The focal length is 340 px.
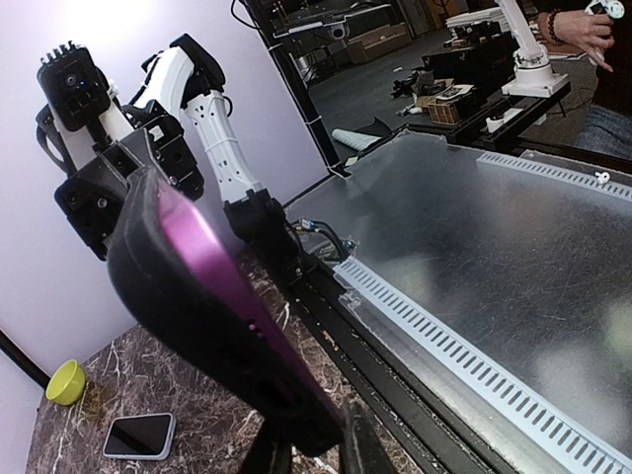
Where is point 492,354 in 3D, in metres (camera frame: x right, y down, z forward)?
(0.193, 0.121, 0.305)

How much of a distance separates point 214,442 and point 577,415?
1.021ft

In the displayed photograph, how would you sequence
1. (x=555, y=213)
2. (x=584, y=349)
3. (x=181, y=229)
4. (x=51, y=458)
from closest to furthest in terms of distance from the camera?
(x=181, y=229) < (x=584, y=349) < (x=555, y=213) < (x=51, y=458)

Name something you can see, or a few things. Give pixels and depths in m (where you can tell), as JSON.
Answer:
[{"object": "case", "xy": [169, 297], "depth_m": 0.047}, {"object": "purple strip", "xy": [202, 261]}]

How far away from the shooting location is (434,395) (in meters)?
0.305

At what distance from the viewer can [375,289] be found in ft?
1.536

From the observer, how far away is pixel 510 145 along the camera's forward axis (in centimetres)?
60.5

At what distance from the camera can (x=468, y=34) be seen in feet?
9.744

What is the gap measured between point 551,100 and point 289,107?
66.5 cm

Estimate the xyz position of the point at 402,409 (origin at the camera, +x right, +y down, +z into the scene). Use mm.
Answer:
(97, 175, 307)

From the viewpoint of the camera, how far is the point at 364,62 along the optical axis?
19.333ft

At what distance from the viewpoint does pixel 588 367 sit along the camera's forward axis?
0.232 metres

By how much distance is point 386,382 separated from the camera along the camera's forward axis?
0.343m

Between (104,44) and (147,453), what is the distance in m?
0.763

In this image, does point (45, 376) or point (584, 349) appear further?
point (45, 376)

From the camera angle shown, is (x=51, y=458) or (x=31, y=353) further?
(x=31, y=353)

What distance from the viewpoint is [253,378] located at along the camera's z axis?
59 millimetres

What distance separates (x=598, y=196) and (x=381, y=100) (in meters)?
4.133
